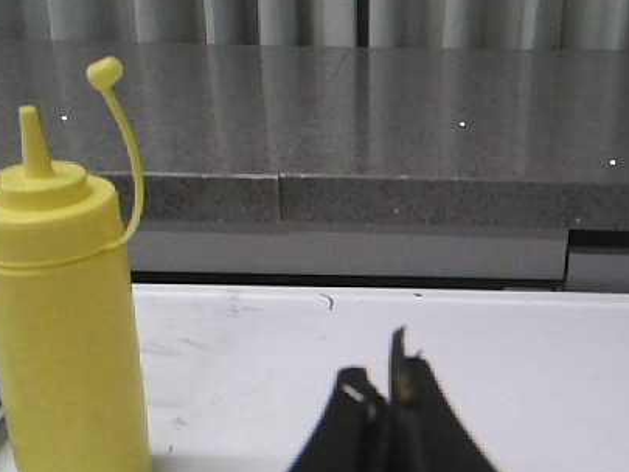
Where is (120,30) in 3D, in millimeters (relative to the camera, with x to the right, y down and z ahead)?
(-299, -319, 1208)

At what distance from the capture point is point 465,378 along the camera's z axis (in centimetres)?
49.2

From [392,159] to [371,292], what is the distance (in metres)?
0.108

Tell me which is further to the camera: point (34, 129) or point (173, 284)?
point (173, 284)

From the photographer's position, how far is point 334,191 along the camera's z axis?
1.895 ft

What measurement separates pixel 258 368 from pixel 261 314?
0.071m

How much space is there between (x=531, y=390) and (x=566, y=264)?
0.154m

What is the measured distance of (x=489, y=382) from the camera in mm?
486

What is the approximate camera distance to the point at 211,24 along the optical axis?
115.2 cm

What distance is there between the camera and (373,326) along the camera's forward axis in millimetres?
554

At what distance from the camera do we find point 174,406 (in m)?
0.477

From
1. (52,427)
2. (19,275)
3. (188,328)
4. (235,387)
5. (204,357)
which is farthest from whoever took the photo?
(188,328)

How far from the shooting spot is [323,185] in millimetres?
576

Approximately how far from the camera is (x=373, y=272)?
615mm

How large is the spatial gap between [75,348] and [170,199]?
0.855ft

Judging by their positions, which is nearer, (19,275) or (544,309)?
(19,275)

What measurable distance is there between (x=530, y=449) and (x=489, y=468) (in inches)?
14.55

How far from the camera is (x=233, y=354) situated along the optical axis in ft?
1.735

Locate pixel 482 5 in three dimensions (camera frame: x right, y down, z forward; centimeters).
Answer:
(24.7, -34.1, 110.8)

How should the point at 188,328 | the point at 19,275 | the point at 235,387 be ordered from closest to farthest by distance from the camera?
the point at 19,275
the point at 235,387
the point at 188,328

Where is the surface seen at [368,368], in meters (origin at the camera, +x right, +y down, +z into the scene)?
(0.036, 0.088, 0.506)

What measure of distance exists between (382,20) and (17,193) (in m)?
0.880

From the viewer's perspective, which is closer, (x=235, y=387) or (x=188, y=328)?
(x=235, y=387)
